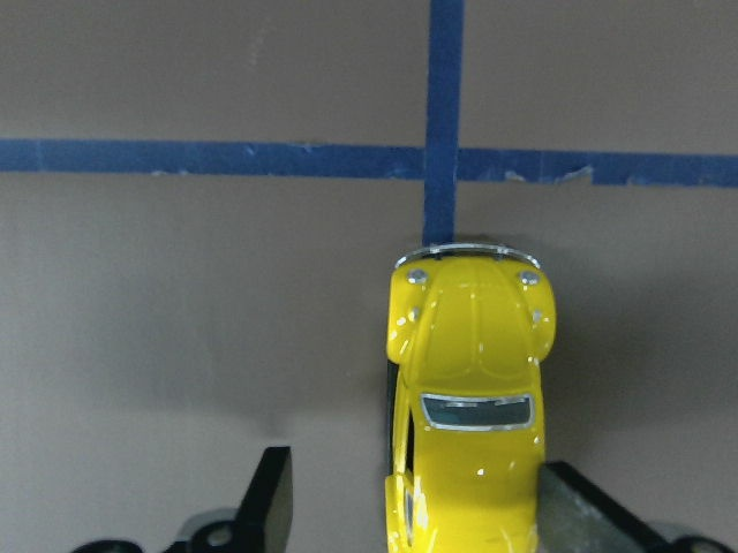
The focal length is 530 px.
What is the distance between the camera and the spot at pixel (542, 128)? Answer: 16.2 centimetres
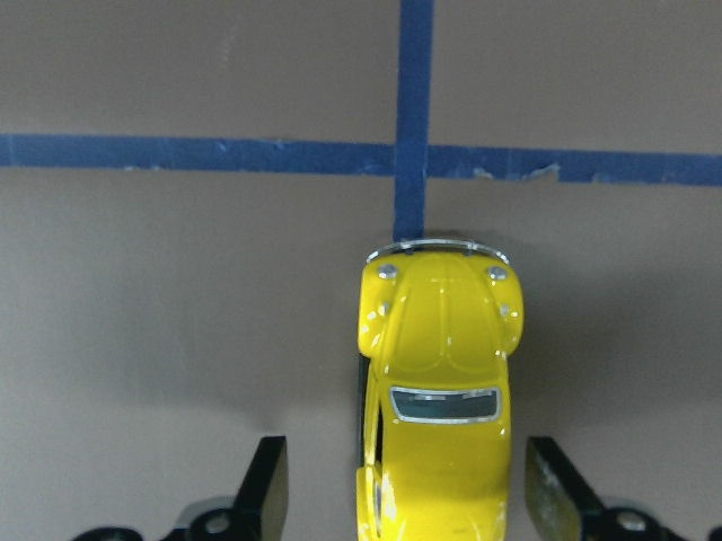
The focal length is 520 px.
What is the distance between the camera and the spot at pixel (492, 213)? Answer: 16.6 centimetres
